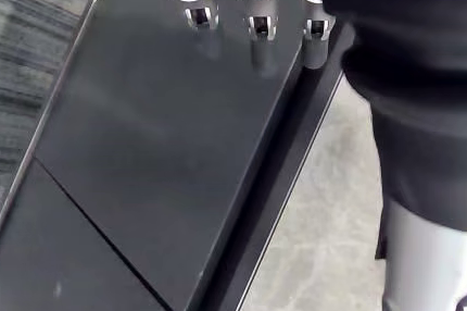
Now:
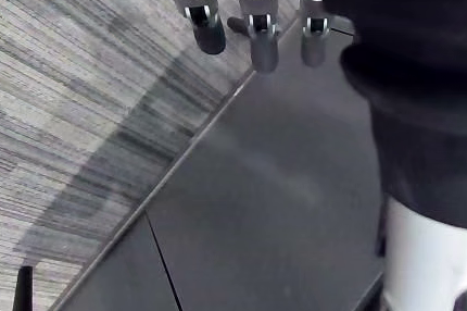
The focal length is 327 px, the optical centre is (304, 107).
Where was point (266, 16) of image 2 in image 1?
on the gripper
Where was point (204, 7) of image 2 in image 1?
on the gripper
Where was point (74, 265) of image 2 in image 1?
out of view
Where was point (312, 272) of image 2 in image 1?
[211, 137]
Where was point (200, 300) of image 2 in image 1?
[112, 210]
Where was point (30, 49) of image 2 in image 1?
out of view
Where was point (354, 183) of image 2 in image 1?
[234, 40]
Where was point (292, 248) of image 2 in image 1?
[189, 124]
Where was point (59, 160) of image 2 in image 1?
out of view
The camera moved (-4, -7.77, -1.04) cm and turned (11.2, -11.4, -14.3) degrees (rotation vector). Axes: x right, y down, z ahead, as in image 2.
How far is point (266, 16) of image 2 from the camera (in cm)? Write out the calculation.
Same point in image 1: it moves with the camera, so can't triangulate
Estimated depth ≈ 14.1 cm
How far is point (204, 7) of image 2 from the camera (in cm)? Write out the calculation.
Same point in image 1: it moves with the camera, so can't triangulate
Estimated depth ≈ 13.4 cm
